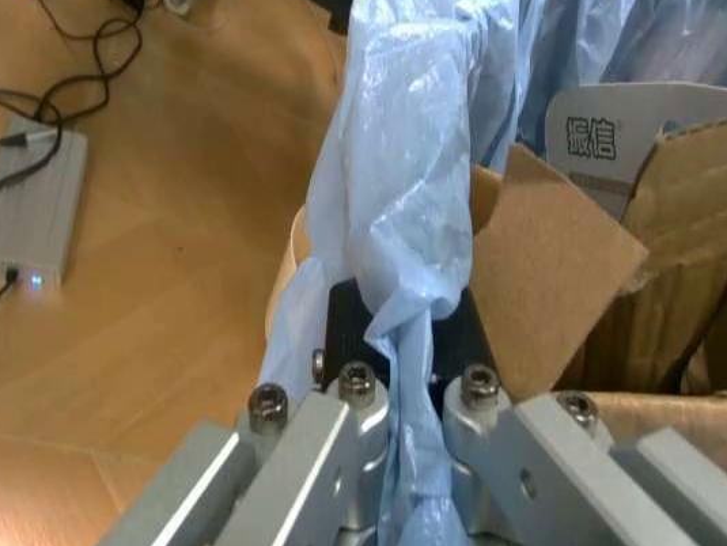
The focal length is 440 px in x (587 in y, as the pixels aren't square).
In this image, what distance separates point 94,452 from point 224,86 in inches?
32.11

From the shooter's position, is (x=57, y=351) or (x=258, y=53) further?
(x=258, y=53)

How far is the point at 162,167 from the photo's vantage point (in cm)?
105.7

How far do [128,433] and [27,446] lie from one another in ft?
0.501

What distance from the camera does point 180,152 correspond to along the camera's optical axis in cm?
109.7

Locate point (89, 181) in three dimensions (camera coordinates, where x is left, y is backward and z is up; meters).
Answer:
(0.609, -0.956, 0.153)

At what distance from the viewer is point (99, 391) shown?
2.650ft

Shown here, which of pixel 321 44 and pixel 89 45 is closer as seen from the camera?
pixel 89 45

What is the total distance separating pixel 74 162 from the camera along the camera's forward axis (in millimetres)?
912

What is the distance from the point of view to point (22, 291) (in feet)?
2.655

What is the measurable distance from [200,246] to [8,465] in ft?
1.547

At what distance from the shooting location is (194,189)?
1.076 metres

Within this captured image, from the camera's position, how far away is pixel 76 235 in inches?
35.39

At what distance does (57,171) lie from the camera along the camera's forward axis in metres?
0.885

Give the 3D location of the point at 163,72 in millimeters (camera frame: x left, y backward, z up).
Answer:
(542, -1174, 407)

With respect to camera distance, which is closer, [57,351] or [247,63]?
[57,351]

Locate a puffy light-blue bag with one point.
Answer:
[401, 147]

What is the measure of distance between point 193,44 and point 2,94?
489 millimetres
